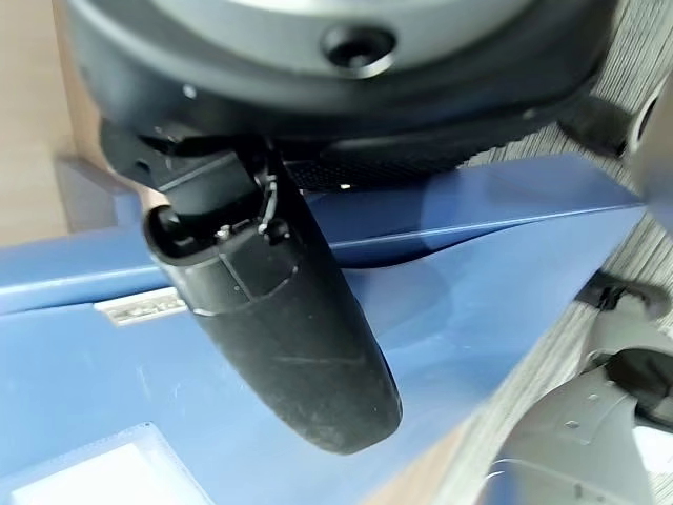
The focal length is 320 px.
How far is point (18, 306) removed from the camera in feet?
0.265

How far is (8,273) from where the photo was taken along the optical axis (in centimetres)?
8.1

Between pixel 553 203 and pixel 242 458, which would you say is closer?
pixel 553 203

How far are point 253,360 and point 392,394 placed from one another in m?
0.046

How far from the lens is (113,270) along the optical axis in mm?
81

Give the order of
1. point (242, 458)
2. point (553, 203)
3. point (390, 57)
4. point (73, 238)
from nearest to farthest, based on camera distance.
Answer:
point (390, 57)
point (73, 238)
point (553, 203)
point (242, 458)

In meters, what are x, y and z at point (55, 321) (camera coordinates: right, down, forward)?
(-0.076, 0.016, 0.085)

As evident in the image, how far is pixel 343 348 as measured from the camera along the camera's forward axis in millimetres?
74

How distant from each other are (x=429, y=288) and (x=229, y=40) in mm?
91

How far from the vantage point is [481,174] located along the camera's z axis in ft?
0.379

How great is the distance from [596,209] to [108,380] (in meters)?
0.181

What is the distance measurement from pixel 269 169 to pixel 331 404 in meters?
0.060

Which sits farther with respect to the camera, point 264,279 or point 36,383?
point 36,383

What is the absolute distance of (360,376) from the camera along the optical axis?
0.081m

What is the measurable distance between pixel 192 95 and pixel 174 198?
0.020 m

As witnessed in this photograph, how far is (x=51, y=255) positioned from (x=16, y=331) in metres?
0.023

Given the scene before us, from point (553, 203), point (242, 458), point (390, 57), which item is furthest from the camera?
point (242, 458)

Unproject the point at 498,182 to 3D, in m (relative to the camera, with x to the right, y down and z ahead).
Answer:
(0.059, -0.029, 0.114)

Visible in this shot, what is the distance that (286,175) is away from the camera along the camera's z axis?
0.210 ft

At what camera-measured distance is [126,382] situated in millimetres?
105

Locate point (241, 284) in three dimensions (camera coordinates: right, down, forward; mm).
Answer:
(-18, 4, 61)

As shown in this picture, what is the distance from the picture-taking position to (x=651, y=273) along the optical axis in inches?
19.16

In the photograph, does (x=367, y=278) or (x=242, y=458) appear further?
(x=242, y=458)
